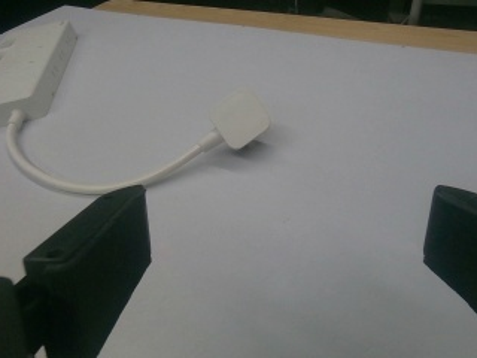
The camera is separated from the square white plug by 23.9 centimetres.
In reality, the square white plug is 3.9 centimetres wide.
